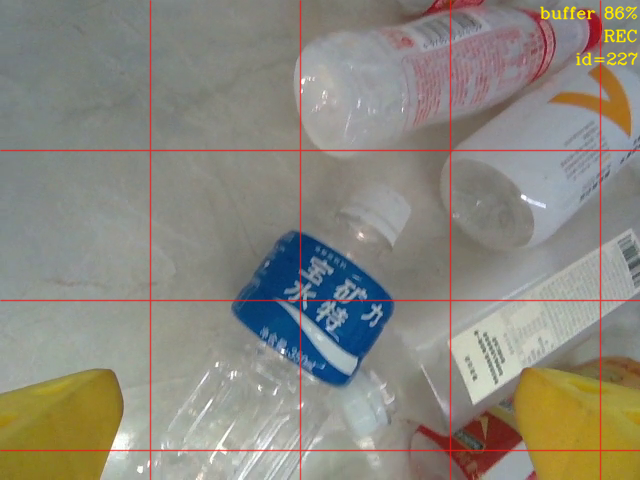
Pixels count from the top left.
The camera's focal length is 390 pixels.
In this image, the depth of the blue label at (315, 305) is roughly 0.154 m.
